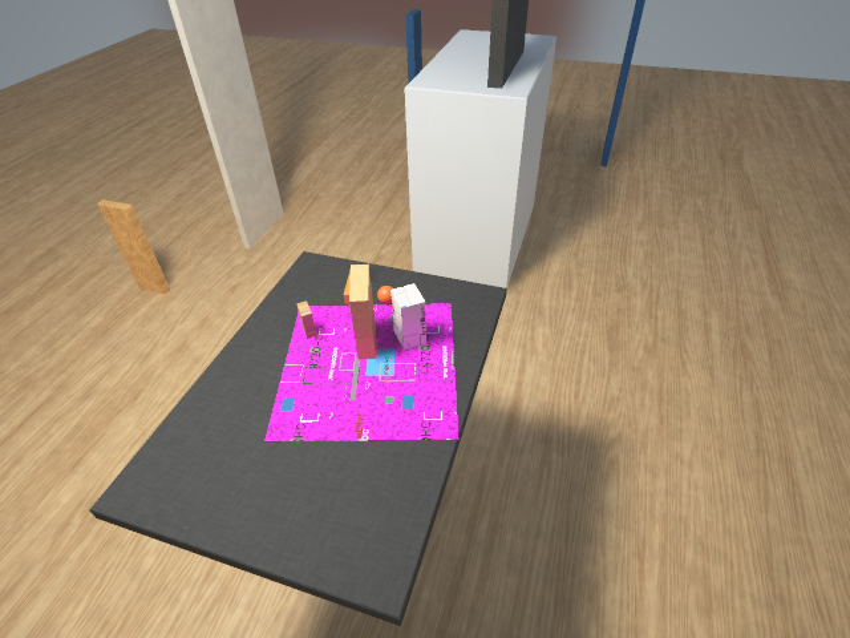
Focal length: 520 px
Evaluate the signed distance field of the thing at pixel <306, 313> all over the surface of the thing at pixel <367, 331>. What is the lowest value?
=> 8.5 centimetres.
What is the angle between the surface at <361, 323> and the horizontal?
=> 90 degrees.
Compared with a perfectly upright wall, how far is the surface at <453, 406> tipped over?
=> 88 degrees.
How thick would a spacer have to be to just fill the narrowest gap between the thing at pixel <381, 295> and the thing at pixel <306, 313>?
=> 14.8 centimetres.
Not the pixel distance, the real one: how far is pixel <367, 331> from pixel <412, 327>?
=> 8.9 centimetres.
